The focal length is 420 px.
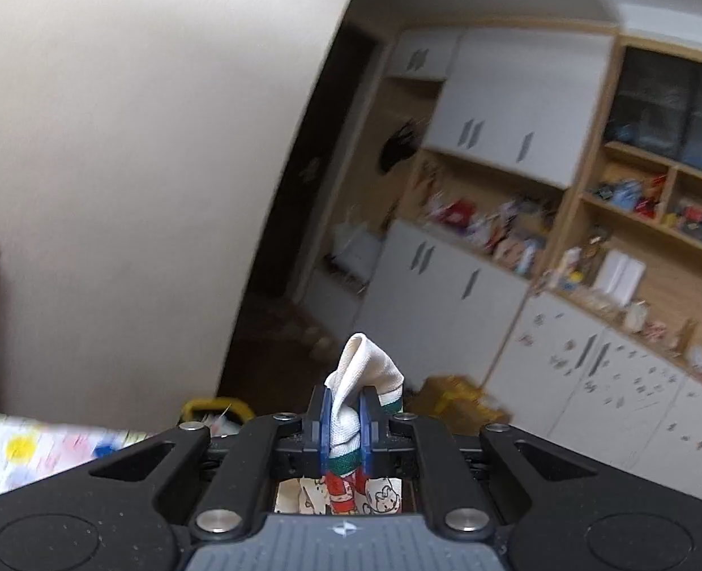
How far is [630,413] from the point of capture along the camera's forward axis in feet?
4.483

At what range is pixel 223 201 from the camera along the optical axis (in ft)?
3.718

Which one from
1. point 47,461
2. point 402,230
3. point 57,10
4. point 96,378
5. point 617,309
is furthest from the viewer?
point 402,230

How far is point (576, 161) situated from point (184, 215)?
5.395 ft

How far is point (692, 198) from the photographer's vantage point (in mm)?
1446

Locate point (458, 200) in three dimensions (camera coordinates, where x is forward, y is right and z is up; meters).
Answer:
(2.589, 0.677, 0.535)

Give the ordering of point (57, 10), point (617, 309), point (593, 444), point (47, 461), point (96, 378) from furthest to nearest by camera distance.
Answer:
point (617, 309) → point (593, 444) → point (96, 378) → point (57, 10) → point (47, 461)

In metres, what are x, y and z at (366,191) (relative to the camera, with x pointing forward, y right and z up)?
(3.130, 0.117, 0.702)

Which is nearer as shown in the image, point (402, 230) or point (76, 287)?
point (76, 287)

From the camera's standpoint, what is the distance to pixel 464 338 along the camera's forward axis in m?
2.058

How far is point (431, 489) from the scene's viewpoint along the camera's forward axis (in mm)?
70

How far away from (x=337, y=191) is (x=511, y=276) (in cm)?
155.8

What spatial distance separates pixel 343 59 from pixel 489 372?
2322 millimetres

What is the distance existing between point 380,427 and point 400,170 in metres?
3.034

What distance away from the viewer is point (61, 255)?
0.920 meters

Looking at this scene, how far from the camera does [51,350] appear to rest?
3.231ft

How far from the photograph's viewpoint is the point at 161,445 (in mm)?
87

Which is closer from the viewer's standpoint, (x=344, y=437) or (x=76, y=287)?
(x=344, y=437)

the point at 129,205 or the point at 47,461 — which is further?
the point at 129,205

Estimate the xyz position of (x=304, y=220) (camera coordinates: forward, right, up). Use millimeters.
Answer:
(3142, -348, 490)

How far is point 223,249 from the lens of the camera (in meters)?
1.193

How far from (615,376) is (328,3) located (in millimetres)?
1687

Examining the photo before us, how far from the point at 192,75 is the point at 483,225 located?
1.934 metres
